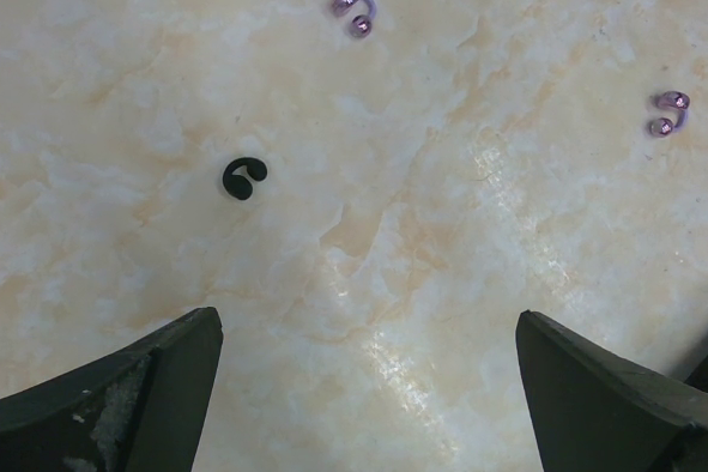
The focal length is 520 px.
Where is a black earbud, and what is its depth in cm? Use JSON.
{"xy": [237, 186], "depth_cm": 30.7}
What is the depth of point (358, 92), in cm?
32.0
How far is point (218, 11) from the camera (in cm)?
31.0
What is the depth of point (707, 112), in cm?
34.8
